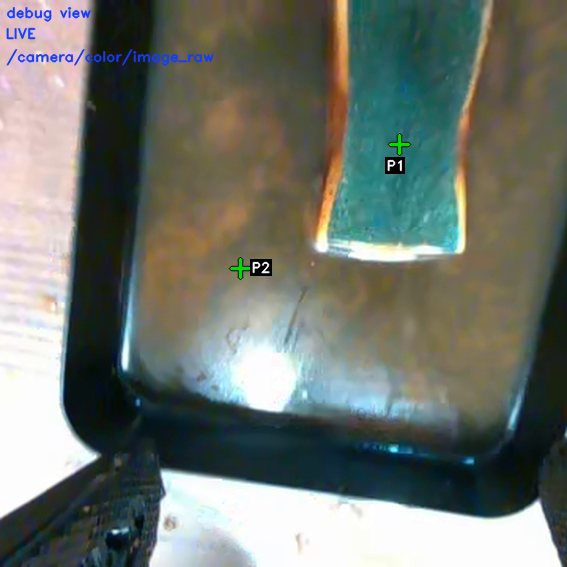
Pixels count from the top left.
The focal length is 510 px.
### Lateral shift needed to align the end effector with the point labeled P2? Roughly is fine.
Left 5 centimetres

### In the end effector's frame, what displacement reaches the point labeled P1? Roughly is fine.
Right 2 centimetres, up 4 centimetres, forward 11 centimetres

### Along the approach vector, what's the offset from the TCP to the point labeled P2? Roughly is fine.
12 centimetres

